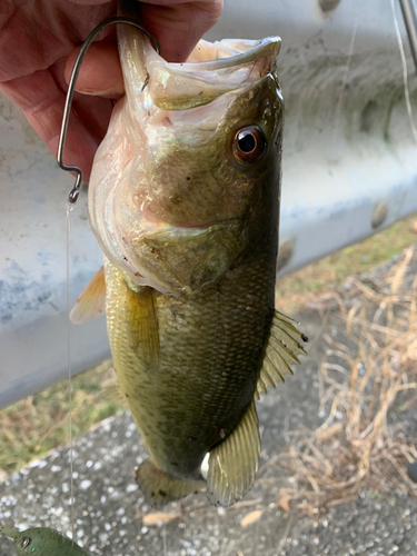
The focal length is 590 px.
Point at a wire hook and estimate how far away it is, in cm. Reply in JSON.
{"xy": [70, 95], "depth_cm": 17.2}
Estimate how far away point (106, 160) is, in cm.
18.6
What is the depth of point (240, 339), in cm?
21.2
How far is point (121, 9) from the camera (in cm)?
17.4
